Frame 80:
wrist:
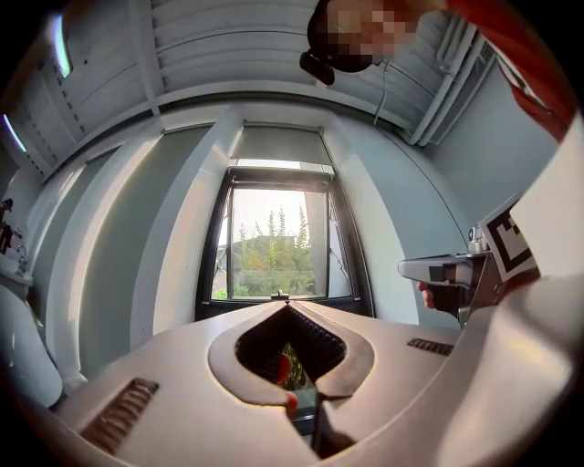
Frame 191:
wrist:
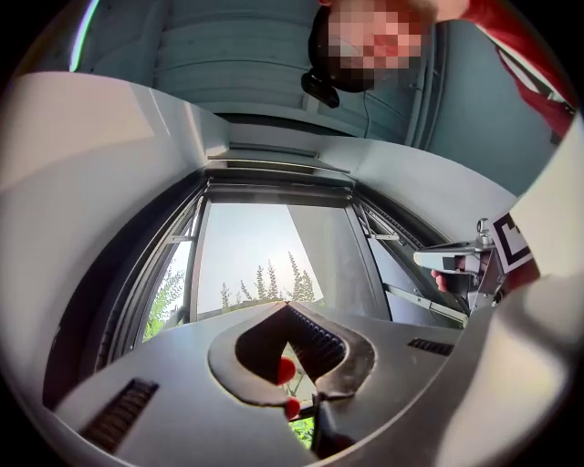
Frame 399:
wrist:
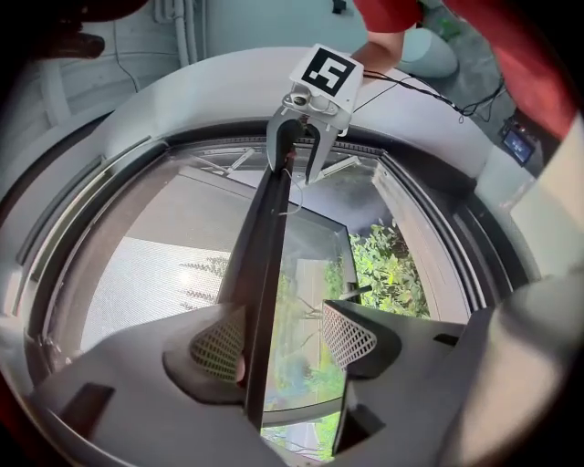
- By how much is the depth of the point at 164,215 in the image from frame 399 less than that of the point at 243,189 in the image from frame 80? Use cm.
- 57.7 centimeters
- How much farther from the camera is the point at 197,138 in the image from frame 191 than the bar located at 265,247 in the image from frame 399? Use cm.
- 26.4 centimeters
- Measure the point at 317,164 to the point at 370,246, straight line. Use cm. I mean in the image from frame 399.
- 54.7 centimeters
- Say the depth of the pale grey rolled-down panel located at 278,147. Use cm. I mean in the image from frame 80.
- 93.6 centimeters
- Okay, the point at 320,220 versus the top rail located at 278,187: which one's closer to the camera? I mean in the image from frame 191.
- the top rail located at 278,187
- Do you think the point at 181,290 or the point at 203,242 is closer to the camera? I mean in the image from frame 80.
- the point at 181,290
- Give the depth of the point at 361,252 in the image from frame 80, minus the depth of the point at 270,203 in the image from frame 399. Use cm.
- 49.0 centimeters
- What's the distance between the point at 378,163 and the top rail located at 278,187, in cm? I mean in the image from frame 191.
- 47.2 centimeters
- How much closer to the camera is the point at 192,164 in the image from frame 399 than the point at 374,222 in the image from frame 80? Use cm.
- 14.5 centimeters
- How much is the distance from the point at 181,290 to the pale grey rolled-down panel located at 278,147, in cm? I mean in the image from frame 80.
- 105.3 centimeters
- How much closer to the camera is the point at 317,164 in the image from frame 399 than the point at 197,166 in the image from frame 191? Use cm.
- 24.3 centimeters
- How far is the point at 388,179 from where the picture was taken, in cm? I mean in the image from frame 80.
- 59.8 centimeters
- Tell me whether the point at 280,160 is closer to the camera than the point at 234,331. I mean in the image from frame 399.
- nope
